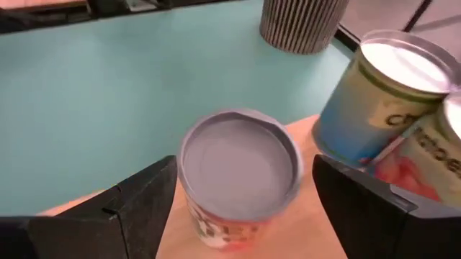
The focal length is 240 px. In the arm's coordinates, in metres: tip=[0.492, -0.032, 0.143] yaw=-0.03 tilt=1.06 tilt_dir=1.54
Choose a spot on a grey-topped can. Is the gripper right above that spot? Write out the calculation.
Grey-topped can: pixel (239, 165)
Going straight down, the gripper lands at: (251, 174)
Offset right in the image ≈ -0.005 m
Offset up in the image ≈ 0.005 m
Image right, in the arm's axes = (cos(yaw), sin(yaw)) = (cos(-0.03), sin(-0.03)) = (1.000, -0.030)
Image up, in the arm's axes = (-sin(yaw), cos(yaw)) = (0.030, 1.000)
Move = offset right · image right + offset up · image up = -0.005 · (1.000, -0.030) + 0.005 · (0.030, 1.000) = (-0.005, 0.005) m
Target = tip + move = (0.492, -0.032) + (-0.005, 0.005) = (0.487, -0.027) m
Distance to move = √((-0.005)² + 0.005²) = 0.007 m
Lined up (within 0.02 m)? 0.007 < 0.02, so yes
